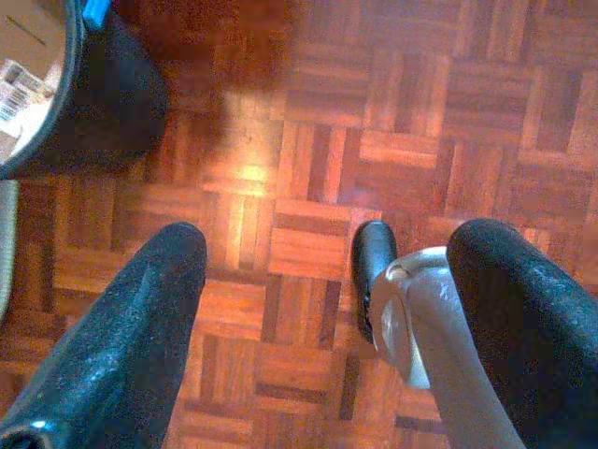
(1) From this vantage point, how far off is the surface at (482, 215)?
(a) 99 cm (b) 62 cm
Solution: b
(2) How far does the camera sit from the surface at (379, 111)?
(a) 28 cm (b) 61 cm
Solution: b
(3) Looking at this photo, what's the depth of the surface at (246, 351)?
(a) 114 cm (b) 38 cm (c) 66 cm (d) 195 cm
Solution: c
(4) Compare the depth of the surface at (541, 391) and the surface at (455, 21); which is closer to the camera?
(a) the surface at (541, 391) (b) the surface at (455, 21)
Solution: a
(5) what is distance of the surface at (1, 204) to the camera
(a) 137 cm (b) 63 cm
Solution: b
